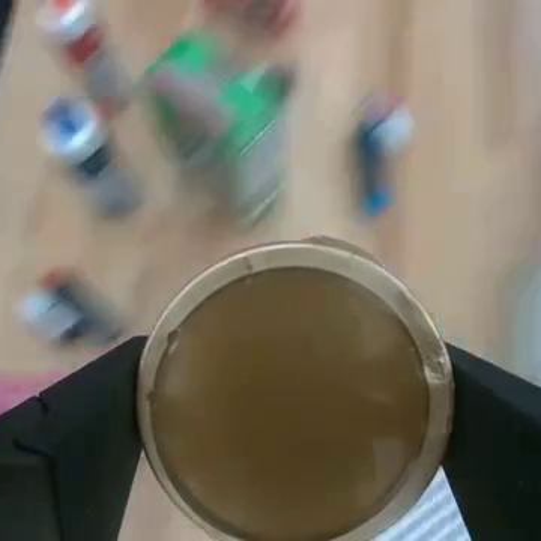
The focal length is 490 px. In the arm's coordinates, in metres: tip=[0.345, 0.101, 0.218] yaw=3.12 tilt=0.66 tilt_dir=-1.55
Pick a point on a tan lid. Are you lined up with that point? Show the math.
Tan lid: pixel (298, 376)
Spot straight below the gripper: (296, 356)
Offset right in the picture ≈ -0.001 m
Offset up in the picture ≈ -0.006 m
Picture right, in the arm's axes = (cos(yaw), sin(yaw)) = (cos(3.12), sin(3.12)) = (-1.000, 0.022)
Picture up, in the arm's axes = (-sin(yaw), cos(yaw)) = (-0.022, -1.000)
Move = offset right × picture right + offset up × picture up = -0.001 × (-1.000, 0.022) + (-0.006) × (-0.022, -1.000) = (0.001, 0.006) m
Goal = tip + move = (0.345, 0.101) + (0.001, 0.006) = (0.346, 0.107) m
Distance to move = √(0.001² + 0.006²) = 0.006 m
Lined up (within 0.02 m)? 0.006 < 0.02, so yes
